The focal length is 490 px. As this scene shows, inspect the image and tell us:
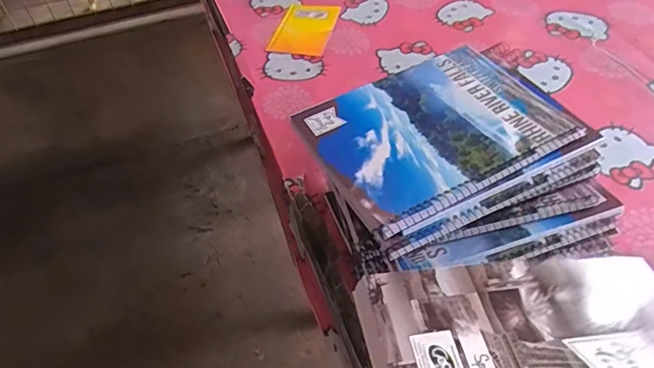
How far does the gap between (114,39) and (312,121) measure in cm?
130.0

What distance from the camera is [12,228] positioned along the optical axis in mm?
1682

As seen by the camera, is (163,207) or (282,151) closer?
(282,151)

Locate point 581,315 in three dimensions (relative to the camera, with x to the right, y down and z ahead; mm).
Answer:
(148, 76, 287)

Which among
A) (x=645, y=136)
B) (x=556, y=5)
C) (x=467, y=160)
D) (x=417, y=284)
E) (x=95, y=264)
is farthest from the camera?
(x=95, y=264)

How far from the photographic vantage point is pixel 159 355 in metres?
1.36

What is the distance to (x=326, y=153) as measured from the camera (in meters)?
0.40

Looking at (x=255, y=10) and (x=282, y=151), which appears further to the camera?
(x=255, y=10)

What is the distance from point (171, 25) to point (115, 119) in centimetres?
37.9

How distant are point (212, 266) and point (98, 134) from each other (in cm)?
63.5

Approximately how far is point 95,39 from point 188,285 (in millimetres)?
794

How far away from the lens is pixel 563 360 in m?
0.27

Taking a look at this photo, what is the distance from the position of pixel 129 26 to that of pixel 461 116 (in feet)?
4.51

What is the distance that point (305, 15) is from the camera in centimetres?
75.2

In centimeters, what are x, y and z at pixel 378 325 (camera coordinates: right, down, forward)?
(2.9, 7.9, 27.5)

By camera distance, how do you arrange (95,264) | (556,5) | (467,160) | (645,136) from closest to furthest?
1. (467,160)
2. (645,136)
3. (556,5)
4. (95,264)

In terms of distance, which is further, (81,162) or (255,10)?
(81,162)

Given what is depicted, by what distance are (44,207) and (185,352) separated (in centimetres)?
79.9

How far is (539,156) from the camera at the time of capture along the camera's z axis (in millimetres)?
394

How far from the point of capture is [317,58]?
671 millimetres

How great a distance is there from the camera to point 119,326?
4.642 ft

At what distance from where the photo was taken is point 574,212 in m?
0.40

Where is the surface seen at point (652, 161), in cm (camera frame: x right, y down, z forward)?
(33.8, -2.4, 51.4)
